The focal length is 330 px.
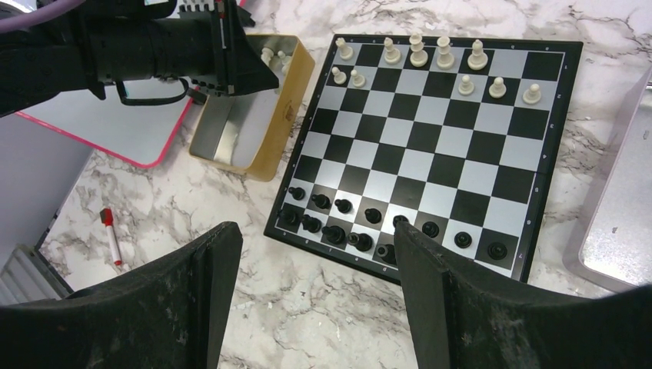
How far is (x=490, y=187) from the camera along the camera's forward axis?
1.065 ft

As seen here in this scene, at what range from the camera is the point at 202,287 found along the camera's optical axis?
0.343ft

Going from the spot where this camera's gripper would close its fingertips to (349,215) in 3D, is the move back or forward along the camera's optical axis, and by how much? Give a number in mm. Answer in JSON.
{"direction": "forward", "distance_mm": 225}

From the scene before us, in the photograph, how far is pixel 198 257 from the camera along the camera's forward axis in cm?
10.2

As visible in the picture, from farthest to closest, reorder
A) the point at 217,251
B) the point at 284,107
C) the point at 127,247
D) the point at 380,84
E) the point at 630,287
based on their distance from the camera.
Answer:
the point at 127,247 → the point at 284,107 → the point at 380,84 → the point at 630,287 → the point at 217,251

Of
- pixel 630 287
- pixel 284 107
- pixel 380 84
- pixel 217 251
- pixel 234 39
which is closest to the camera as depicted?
pixel 217 251

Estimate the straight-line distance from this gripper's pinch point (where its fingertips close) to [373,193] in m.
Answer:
0.228

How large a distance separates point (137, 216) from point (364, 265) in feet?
1.285

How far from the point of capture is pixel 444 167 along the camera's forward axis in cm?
34.7

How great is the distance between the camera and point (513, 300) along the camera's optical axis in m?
0.061

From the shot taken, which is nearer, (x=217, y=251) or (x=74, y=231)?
(x=217, y=251)

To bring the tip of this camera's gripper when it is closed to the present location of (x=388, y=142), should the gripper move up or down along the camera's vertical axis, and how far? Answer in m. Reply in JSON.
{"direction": "up", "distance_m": 0.068}

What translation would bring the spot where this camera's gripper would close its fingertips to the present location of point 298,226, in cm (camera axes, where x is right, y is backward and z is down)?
(-2.9, -24.7, 2.8)

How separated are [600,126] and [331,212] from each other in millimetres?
279

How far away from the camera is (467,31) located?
1.296 ft

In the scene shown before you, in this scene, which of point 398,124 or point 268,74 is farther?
point 268,74

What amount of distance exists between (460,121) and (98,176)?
61.1 centimetres

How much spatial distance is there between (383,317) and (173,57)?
13.24 inches

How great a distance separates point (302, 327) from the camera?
1.247 ft

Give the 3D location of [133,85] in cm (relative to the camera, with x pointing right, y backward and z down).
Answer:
(-28.6, -48.6, -14.8)

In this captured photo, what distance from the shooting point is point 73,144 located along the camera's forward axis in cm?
64.2

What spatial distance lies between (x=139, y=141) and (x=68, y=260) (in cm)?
26.7

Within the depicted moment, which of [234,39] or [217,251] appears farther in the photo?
[234,39]

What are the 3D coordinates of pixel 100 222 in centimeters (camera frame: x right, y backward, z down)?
(-38.9, -56.6, 6.2)

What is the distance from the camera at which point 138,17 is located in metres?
0.296

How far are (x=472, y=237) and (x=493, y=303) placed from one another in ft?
0.927

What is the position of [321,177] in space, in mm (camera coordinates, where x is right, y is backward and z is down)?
(-8, -401, -10)
